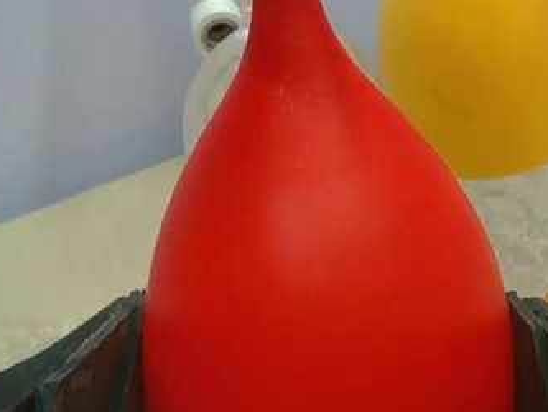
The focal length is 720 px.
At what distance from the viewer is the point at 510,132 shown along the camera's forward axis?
263 millimetres

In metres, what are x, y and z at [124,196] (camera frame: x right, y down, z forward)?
(-0.122, -0.008, 0.608)

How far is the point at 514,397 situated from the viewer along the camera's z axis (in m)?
0.125

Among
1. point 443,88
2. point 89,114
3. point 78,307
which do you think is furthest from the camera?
point 89,114

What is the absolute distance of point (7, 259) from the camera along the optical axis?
1.857ft

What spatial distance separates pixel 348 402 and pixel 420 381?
0.012m

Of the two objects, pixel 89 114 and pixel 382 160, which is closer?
pixel 382 160

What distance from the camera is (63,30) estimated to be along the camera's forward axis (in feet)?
1.887

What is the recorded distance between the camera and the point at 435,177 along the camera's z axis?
0.118 metres

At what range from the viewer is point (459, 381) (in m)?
0.115

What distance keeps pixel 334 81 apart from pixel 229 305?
3.8 cm

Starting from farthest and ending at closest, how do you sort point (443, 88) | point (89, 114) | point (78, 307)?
point (89, 114)
point (78, 307)
point (443, 88)

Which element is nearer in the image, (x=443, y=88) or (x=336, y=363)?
(x=336, y=363)

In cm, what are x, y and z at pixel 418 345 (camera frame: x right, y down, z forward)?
(2.3, 2.1, 11.0)

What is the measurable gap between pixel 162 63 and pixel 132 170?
0.102m

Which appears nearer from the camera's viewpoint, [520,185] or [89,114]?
[520,185]

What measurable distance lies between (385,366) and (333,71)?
1.81 inches

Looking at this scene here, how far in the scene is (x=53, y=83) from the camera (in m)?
0.593

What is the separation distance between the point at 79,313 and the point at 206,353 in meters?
0.415

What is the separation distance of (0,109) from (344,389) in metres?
0.539

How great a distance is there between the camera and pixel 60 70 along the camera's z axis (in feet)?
1.936

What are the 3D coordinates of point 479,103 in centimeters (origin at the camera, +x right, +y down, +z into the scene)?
(7.6, -3.8, 25.7)

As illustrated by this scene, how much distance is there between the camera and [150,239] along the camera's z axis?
0.559m
